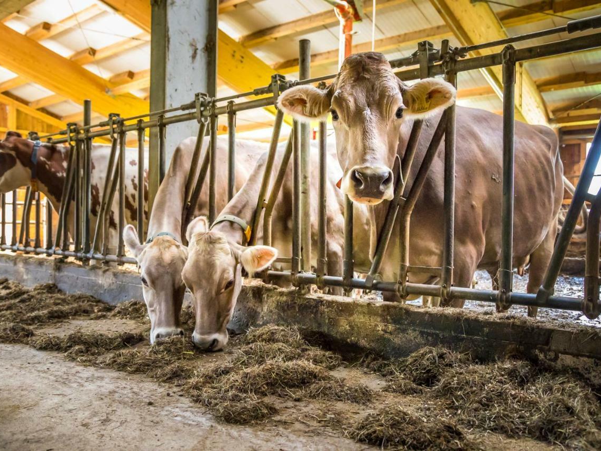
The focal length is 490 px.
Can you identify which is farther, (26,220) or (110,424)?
(26,220)

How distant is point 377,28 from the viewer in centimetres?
915

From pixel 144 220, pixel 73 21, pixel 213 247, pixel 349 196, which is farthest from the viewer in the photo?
pixel 73 21

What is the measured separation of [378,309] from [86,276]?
3378mm

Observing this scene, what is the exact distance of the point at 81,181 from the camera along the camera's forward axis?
555 centimetres

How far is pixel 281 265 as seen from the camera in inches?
169

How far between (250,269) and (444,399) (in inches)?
56.2

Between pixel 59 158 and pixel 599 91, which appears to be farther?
pixel 599 91

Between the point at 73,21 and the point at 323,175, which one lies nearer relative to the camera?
the point at 323,175

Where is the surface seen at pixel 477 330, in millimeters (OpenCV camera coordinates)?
(863, 511, 2423)

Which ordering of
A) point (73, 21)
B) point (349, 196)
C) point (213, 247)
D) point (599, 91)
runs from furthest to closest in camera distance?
1. point (73, 21)
2. point (599, 91)
3. point (213, 247)
4. point (349, 196)

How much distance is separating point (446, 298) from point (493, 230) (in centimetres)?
108

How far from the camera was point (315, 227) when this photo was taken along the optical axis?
4.20 metres

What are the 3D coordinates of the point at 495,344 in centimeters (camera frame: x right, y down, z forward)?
(92, 57, 236)

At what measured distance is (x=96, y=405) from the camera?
82.9 inches

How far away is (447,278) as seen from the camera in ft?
8.47

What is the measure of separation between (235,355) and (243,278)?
3.79ft

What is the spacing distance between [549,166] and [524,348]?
2.49 m

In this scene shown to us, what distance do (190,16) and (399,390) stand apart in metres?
4.70

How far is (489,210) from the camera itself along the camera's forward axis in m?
3.37

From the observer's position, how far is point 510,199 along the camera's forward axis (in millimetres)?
2402

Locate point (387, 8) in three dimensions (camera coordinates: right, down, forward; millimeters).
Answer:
(1475, -3699, 8428)

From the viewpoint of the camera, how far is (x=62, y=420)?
193cm
